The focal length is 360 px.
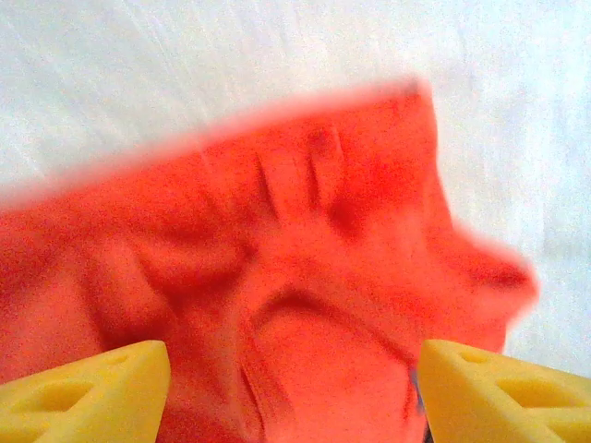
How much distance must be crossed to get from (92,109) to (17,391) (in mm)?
92

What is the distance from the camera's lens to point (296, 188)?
152 mm

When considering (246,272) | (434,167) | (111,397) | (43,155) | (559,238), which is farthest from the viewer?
(559,238)

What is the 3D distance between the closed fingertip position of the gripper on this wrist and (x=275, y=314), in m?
0.063

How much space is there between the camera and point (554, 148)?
0.242 metres

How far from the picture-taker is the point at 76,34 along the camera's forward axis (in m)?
0.118

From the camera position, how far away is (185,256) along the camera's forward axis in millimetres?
136

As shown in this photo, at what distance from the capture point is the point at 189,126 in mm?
137

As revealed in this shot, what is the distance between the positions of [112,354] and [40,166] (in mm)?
74

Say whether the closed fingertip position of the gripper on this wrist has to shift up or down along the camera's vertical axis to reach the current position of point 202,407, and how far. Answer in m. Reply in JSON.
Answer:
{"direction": "down", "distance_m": 0.037}

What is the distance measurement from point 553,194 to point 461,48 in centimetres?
12.9

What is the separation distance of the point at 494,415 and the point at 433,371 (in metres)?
0.024

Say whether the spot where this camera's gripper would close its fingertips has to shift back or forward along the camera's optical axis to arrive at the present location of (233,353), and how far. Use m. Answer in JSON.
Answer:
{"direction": "forward", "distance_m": 0.052}

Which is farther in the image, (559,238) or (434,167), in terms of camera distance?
(559,238)

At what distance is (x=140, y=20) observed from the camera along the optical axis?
125 mm

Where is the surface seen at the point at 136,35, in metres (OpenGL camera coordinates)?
(-0.054, 0.065, -0.125)

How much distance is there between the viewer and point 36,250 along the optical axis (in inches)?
4.63

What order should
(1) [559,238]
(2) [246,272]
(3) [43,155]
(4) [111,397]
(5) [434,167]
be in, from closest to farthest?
(4) [111,397], (3) [43,155], (2) [246,272], (5) [434,167], (1) [559,238]

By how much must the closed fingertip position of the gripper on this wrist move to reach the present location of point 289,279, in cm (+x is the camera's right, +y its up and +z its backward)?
(-0.1, 1.1, -6.1)

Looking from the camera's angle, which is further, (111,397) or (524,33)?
(524,33)

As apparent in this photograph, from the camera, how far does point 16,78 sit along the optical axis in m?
0.113

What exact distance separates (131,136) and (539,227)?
0.259m

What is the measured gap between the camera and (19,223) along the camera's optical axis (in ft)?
0.381

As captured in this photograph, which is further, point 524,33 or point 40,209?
point 524,33

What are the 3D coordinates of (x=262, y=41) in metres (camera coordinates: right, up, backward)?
(-0.011, 0.073, -0.145)

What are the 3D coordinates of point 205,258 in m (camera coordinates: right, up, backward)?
(-0.032, -0.014, -0.139)
